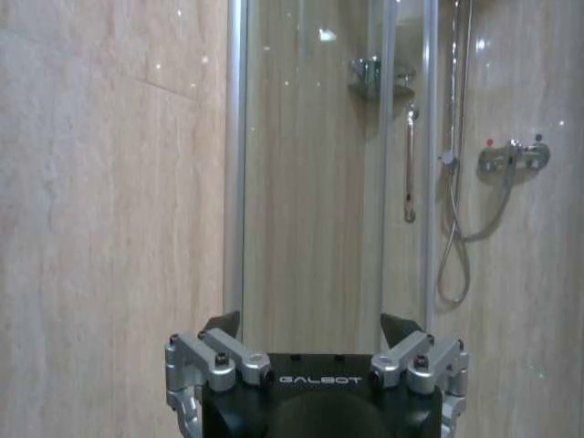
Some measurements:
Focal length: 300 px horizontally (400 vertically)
Operator: please estimate depth for pixel (392, 67)
Report lengths in millimeters. Number only.
Robot: 556
Operator: Let me check the distance from pixel (537, 164) to pixel (392, 67). Report lengths in millimeters. Number only.
Robot: 845
Operator: Of pixel (182, 113) and pixel (553, 137), which lies nearer to the camera?
Robot: pixel (182, 113)
Operator: Find the distance between pixel (77, 279) and the camera. Report lengths in millimeters. Number only.
Robot: 510
Operator: What's the distance between pixel (553, 137) and pixel (182, 113)? Report lengths in millimeters. Number only.
Robot: 1215
